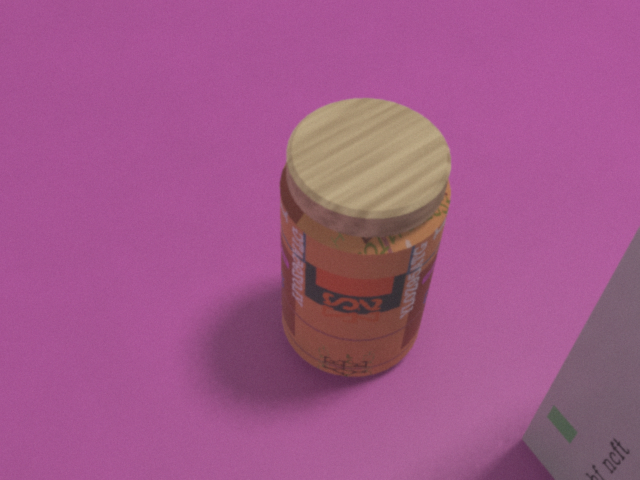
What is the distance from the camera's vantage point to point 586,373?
0.30 metres

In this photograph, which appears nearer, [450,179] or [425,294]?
[425,294]

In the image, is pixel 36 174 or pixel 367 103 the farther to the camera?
pixel 36 174

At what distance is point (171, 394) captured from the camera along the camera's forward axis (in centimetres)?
37.3

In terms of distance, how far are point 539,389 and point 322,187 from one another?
164mm

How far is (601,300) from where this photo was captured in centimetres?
27.1

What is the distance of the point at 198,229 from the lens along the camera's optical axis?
0.43m

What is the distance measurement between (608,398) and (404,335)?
0.10 m

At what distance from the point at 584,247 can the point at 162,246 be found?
9.02 inches

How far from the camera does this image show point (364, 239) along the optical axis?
11.71 inches

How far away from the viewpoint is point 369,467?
354 millimetres

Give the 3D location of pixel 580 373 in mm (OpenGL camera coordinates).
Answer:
(99, -51, -301)

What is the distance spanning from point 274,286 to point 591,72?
0.27 metres

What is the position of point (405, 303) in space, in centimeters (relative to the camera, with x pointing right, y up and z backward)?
(3.6, -2.7, -33.5)

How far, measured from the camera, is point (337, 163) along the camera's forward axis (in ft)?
0.98

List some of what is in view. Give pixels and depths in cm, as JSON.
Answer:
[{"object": "jar", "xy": [360, 232], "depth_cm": 29.2}]

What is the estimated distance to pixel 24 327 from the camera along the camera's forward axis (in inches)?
15.46
